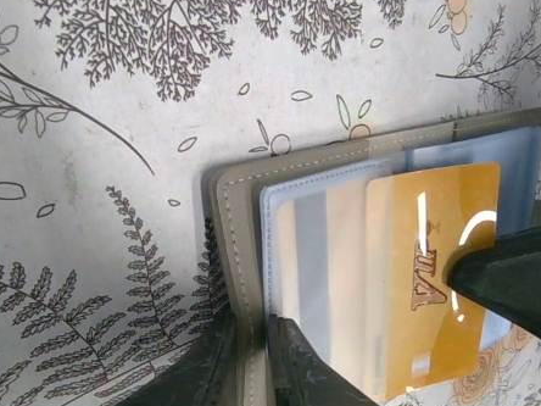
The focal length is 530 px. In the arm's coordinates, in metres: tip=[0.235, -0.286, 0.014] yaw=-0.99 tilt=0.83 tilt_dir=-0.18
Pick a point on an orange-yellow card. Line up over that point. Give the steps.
Orange-yellow card: pixel (431, 206)
Going straight down, the gripper lands at: (252, 329)
Gap right in the picture: about 0.070 m
Gap up in the picture: about 0.028 m
Picture right, in the arm's axes = (cos(yaw), sin(yaw)) = (cos(-0.99), sin(-0.99)) = (0.549, -0.836)
Picture up, in the arm's axes = (-sin(yaw), cos(yaw)) = (0.836, 0.549)
Move = gap right * picture right + gap up * picture up = 0.070 * (0.549, -0.836) + 0.028 * (0.836, 0.549) = (0.062, -0.043) m
Goal = tip + move = (0.235, -0.286) + (0.062, -0.043) = (0.297, -0.329) m
Length of the move = sqrt(0.062^2 + (-0.043)^2) = 0.075 m
Lined up to begin with (within 0.02 m)? 0.075 >= 0.02, so no
